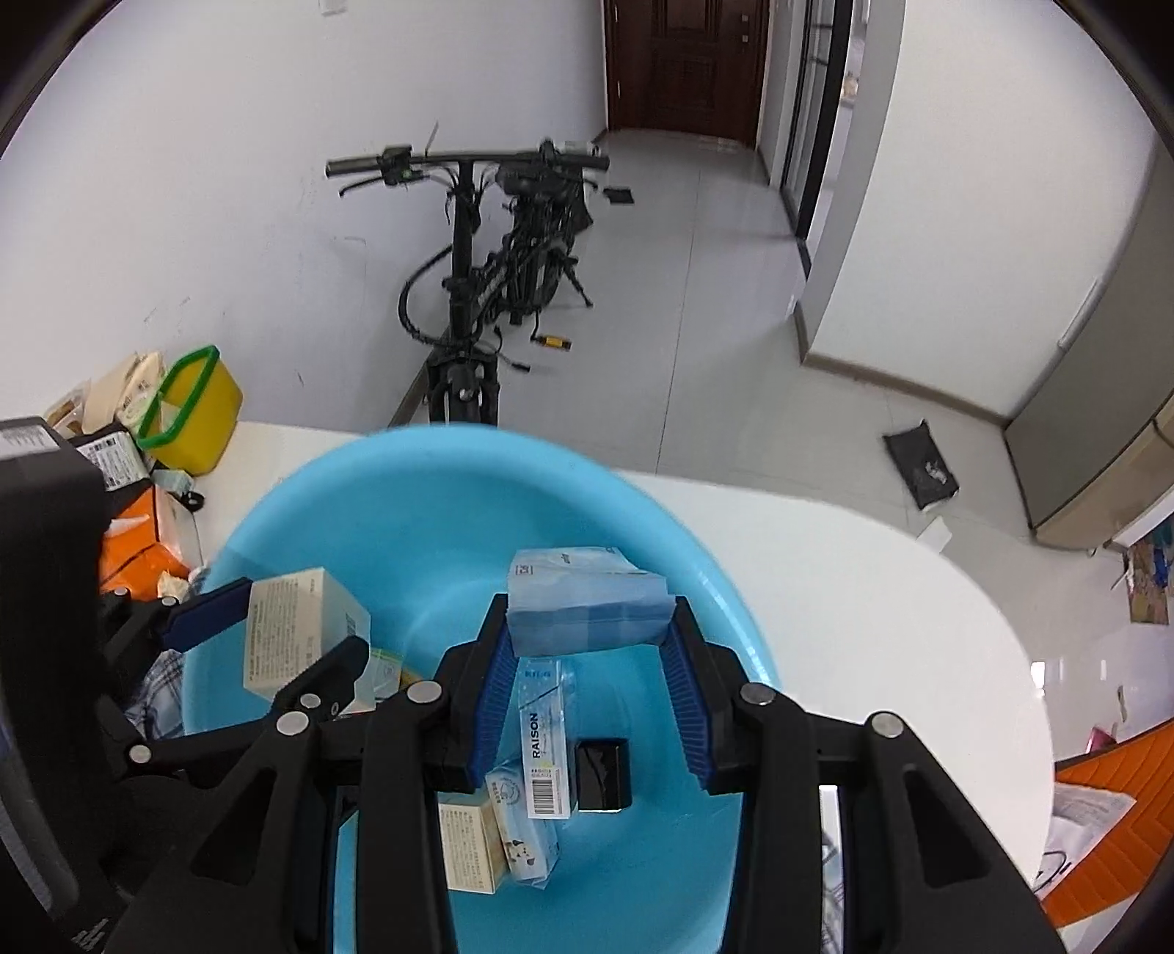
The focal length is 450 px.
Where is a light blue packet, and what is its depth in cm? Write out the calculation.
Position in the image: (588, 610)
Opposite edges: (508, 604), (675, 597)
Apparent size = √((675 − 508)² + (604 − 597)²) = 167 px
Real size ≈ 4.1 cm
Distance = focal length × real size ÷ apparent size = 450 × 4.1 ÷ 167 = 11.0 cm
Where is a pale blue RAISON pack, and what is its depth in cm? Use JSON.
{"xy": [544, 742], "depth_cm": 19.7}
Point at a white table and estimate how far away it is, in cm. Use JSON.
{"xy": [844, 588], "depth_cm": 30.1}
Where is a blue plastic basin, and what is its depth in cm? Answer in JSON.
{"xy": [309, 514], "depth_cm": 20.2}
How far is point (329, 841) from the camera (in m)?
0.050
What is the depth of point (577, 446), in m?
1.265
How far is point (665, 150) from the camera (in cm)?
251.4
